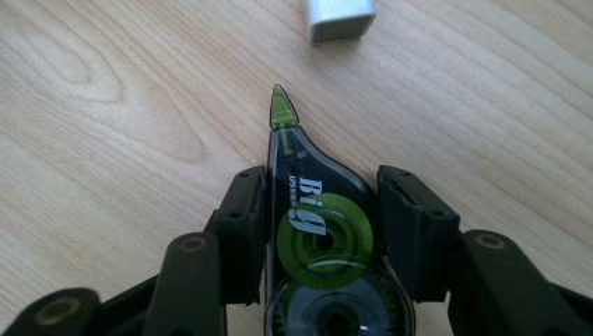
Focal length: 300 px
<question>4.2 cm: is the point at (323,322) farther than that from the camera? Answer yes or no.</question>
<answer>yes</answer>
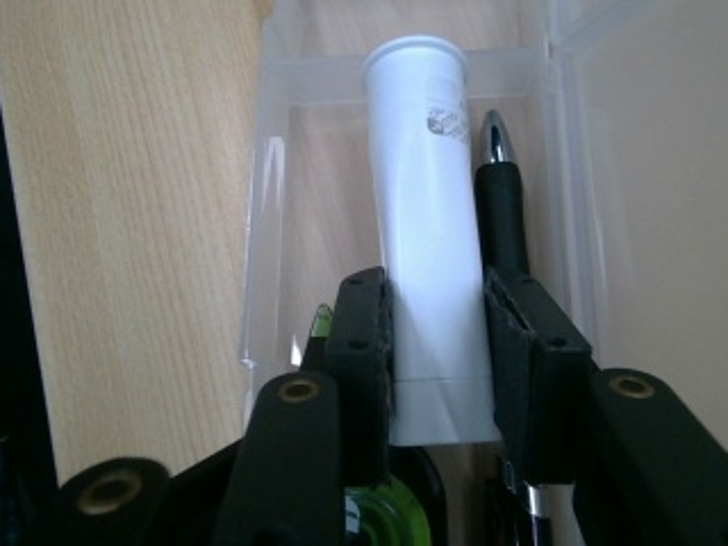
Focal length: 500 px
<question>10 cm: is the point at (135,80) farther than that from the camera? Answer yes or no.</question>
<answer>yes</answer>
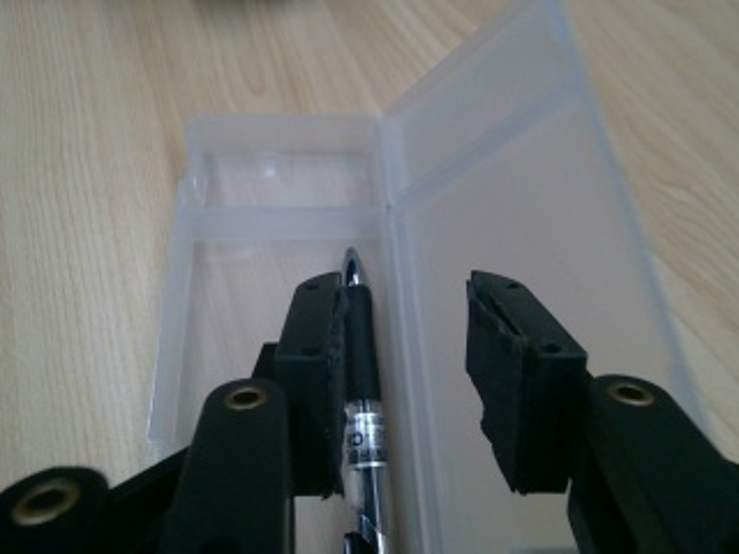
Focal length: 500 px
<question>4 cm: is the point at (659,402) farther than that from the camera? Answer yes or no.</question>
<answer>yes</answer>
